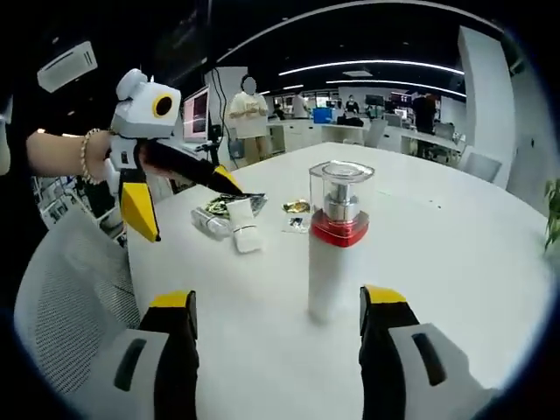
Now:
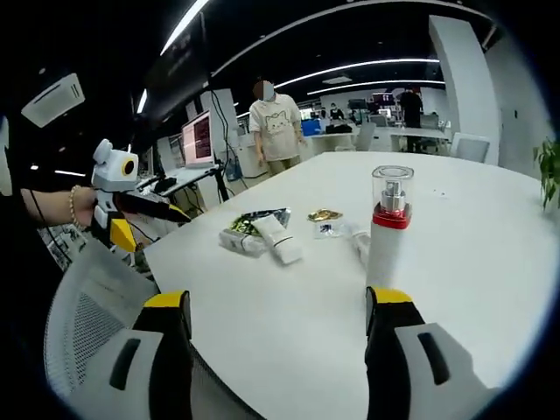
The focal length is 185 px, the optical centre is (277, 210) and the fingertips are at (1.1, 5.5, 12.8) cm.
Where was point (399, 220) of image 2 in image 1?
[341, 234]
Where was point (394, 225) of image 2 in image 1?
[333, 240]
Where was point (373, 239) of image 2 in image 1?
[311, 249]
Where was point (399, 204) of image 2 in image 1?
[347, 213]
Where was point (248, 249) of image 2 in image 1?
[212, 231]
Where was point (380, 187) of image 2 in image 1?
[323, 187]
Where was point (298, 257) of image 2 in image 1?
[256, 248]
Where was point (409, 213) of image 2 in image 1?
[363, 224]
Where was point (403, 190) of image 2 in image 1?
[356, 195]
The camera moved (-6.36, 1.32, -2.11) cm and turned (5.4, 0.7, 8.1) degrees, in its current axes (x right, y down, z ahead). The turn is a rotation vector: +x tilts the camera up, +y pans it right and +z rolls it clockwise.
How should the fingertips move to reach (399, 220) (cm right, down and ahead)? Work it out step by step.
Same point in image 1: (341, 234)
Lens distortion: too large to triangulate
Depth ≈ 13.8 cm
Right of the camera ≈ 10.8 cm
Down from the camera ≈ 0.9 cm
Offset = (right, down, depth) − fingertips = (10.8, 0.9, 13.8) − (1.1, 5.5, 12.8) = (9.7, -4.6, 1.0) cm
Is that point where the fingertips would close? no
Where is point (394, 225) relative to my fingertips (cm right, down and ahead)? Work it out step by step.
Same point in image 1: (333, 240)
Lens distortion: too large to triangulate
Depth ≈ 14.1 cm
Right of the camera ≈ 10.4 cm
Down from the camera ≈ 1.3 cm
Offset = (right, down, depth) − fingertips = (10.4, 1.3, 14.1) − (1.1, 5.5, 12.8) = (9.3, -4.2, 1.3) cm
Is that point where the fingertips would close? no
